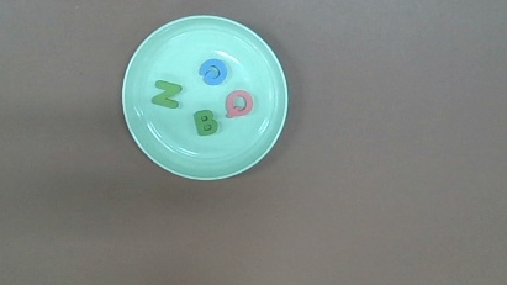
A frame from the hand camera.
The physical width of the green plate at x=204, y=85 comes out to 197 millimeters.
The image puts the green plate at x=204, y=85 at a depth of 591 millimeters.
